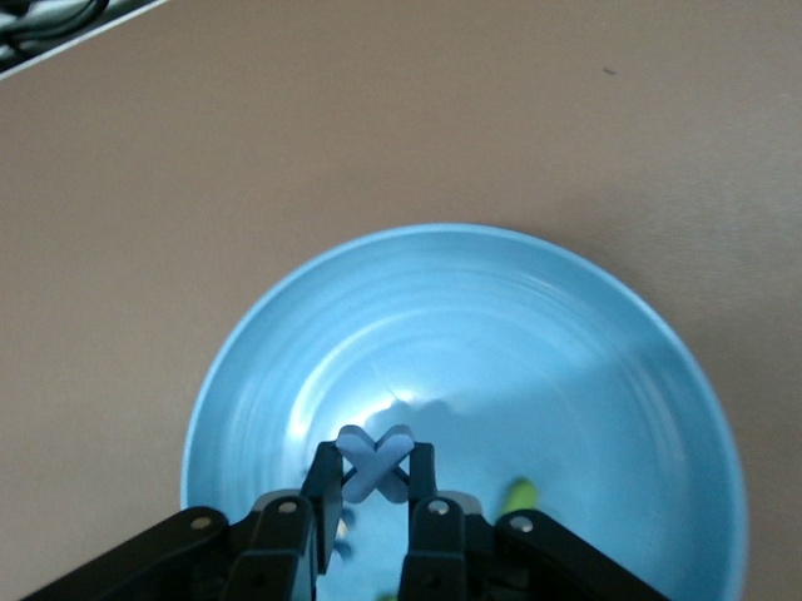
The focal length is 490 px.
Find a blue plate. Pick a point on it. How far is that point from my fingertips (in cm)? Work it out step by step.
Where the fingertips would meet: pixel (374, 489), depth ≈ 16.4 cm
Blue plate: pixel (480, 337), depth ≈ 19.5 cm
Forward = object depth - fingertip depth = 19.5 - 16.4 = 3.1 cm
Right of the fingertips ≈ 4.1 cm
Down from the fingertips ≈ -5.0 cm
Distance = √(forward² + right² + down²) = √(3.1² + 4.1² + (-5.0)²) = 7.2 cm
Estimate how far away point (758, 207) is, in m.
0.19
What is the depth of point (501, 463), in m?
0.19
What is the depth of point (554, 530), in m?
0.11
